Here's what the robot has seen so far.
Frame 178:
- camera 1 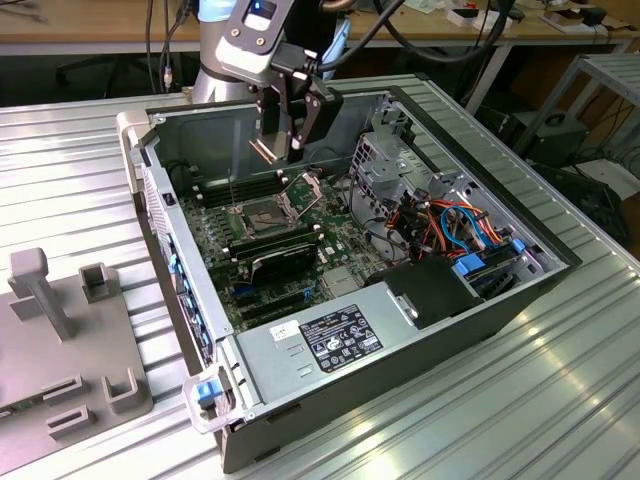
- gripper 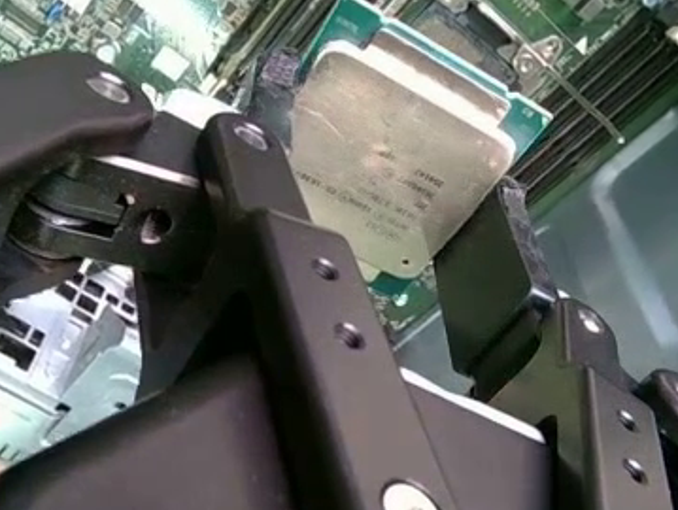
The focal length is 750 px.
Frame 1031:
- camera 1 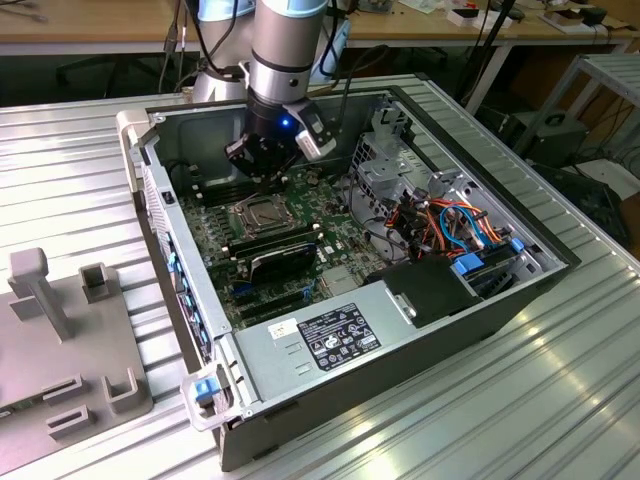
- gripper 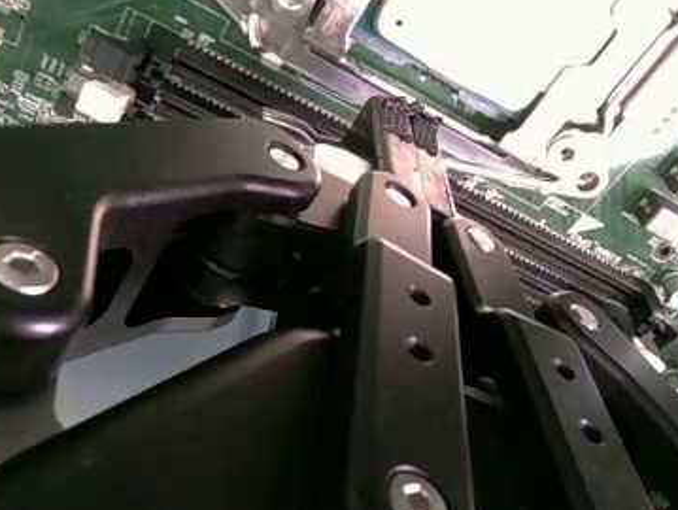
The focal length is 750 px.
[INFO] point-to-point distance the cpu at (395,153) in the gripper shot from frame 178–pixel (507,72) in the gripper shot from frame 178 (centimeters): 21
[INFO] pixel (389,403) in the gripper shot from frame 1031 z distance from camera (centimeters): 8
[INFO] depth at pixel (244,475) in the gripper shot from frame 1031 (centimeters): 7
